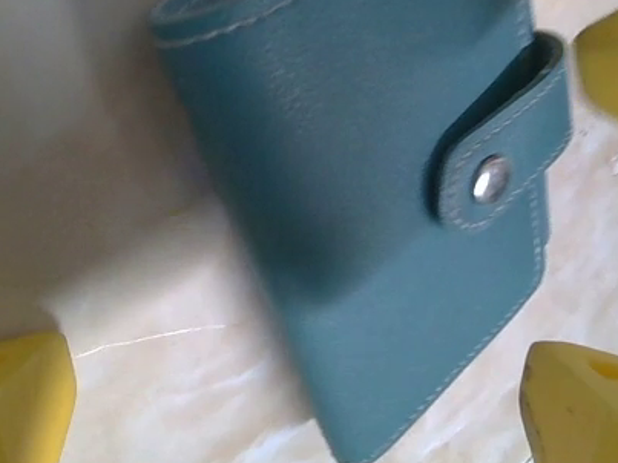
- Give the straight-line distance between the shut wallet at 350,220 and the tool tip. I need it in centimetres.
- Something like 2.5 centimetres.
